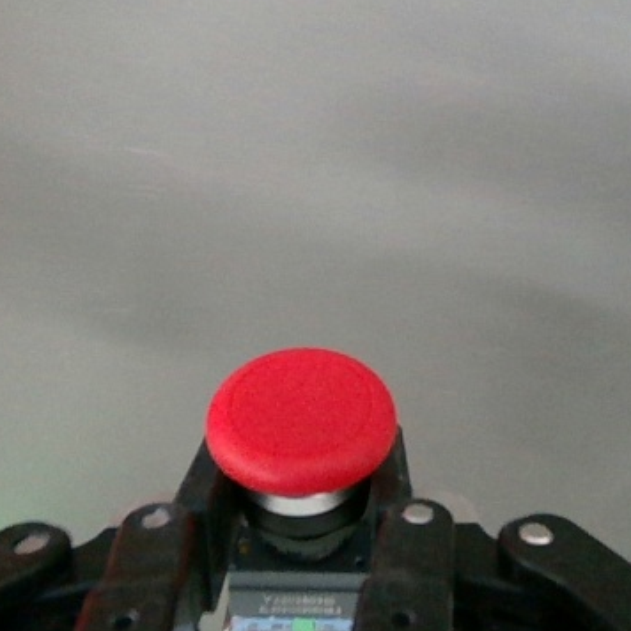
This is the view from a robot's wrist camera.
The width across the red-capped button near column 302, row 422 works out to 0.038 m.
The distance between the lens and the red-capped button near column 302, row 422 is 0.136 m.
